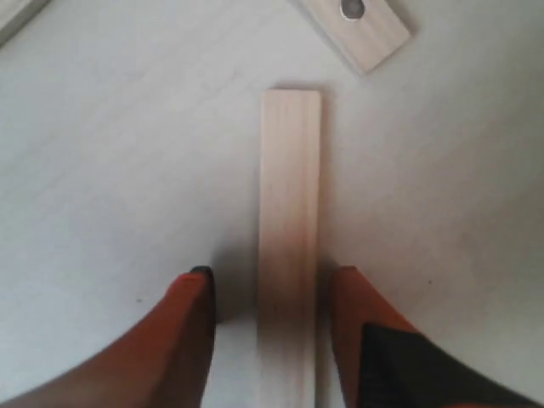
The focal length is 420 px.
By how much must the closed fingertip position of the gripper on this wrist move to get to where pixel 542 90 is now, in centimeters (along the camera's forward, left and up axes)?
(0.1, -7.6, 5.9)

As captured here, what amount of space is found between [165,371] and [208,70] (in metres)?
0.079

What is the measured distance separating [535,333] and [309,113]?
0.089 m

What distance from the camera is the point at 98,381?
0.212 feet

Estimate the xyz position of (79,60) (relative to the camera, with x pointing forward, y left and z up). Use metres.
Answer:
(0.116, 0.053, 0.034)

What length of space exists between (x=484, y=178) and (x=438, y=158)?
1.4 centimetres

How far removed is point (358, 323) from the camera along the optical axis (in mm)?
90

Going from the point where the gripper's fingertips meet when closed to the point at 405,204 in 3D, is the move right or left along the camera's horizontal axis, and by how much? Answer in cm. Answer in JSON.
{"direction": "right", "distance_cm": 3.6}

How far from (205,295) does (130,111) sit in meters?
0.055

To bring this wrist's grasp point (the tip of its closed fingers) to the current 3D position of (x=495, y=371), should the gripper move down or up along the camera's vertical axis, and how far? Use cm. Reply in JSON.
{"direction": "down", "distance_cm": 2.0}

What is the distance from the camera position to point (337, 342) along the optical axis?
0.109m

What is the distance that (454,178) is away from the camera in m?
0.118

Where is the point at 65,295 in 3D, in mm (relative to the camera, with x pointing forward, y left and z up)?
(116, 56, -30)

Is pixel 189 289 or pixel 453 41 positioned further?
pixel 453 41

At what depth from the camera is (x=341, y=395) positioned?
0.383ft

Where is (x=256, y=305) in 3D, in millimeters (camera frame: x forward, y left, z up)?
(116, 4, -33)

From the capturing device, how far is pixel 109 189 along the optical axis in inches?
4.58

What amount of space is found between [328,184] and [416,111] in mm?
32

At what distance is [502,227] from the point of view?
0.390 ft

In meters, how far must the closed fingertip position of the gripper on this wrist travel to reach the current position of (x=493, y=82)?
0.086

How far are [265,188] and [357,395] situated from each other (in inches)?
2.10

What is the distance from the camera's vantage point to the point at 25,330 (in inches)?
4.58

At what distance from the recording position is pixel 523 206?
119 millimetres
